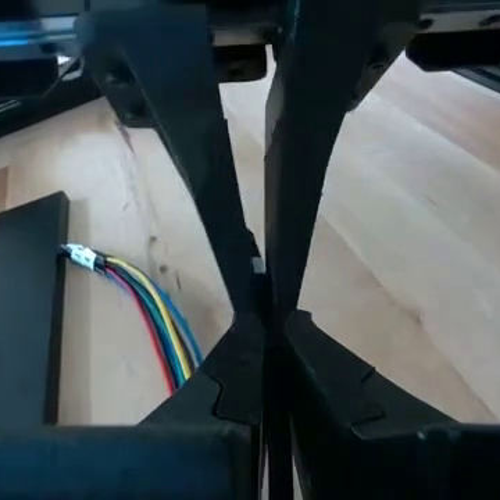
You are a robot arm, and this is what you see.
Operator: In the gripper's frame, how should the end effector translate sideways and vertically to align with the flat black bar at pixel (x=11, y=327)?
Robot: Left by 11.8 cm, then down by 5.3 cm
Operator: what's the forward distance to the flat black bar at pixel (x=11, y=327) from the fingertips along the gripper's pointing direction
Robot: Roughly 9.8 cm
